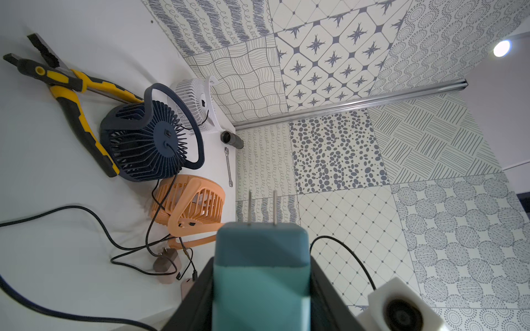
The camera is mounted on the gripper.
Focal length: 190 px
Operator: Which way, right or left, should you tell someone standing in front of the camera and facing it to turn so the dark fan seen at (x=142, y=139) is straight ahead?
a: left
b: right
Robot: b
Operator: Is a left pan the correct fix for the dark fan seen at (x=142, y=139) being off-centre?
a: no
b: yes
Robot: b
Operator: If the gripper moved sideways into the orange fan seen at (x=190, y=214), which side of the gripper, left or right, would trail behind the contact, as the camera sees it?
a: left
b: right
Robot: b
